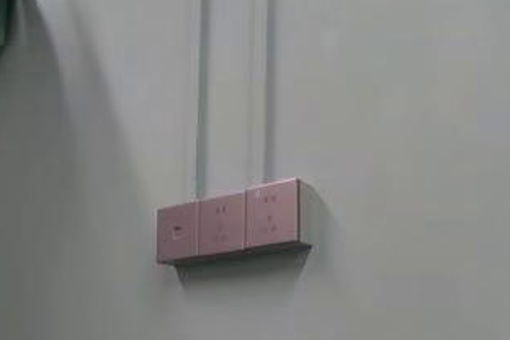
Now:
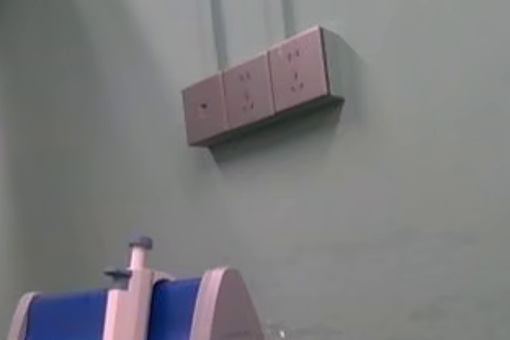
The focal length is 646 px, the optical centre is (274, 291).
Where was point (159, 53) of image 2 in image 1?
[140, 170]
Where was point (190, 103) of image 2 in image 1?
[164, 224]
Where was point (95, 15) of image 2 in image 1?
[84, 123]
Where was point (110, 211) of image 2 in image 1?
[66, 310]
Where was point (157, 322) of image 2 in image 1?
out of view
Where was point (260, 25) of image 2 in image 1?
[241, 164]
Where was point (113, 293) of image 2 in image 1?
out of view
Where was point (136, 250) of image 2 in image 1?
out of view
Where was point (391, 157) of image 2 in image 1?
[349, 307]
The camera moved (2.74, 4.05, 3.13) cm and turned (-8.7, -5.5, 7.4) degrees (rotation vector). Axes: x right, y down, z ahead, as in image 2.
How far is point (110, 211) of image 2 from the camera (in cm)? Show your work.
Match in image 1: (66, 310)
Lens distortion: small
With the camera's turn undone = (66, 310) rotated by (8.7, 5.5, -7.4) degrees = (130, 235)
Disparity in y = 235 − 211 = 24 px
Pixels from centre = 235 − 291 = -56 px
Depth = (focal length × move down − pixels from centre × move ahead) ÷ disparity = (646 × 4.05 − (-56) × 3.13) ÷ 24 = (2616.3 − (-175.28)) ÷ 24 = 2791.58 ÷ 24 = 116.3 cm
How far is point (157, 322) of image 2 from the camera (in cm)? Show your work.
Match in image 1: out of view, so can't triangulate
Depth by eye ≈ 48.2 cm
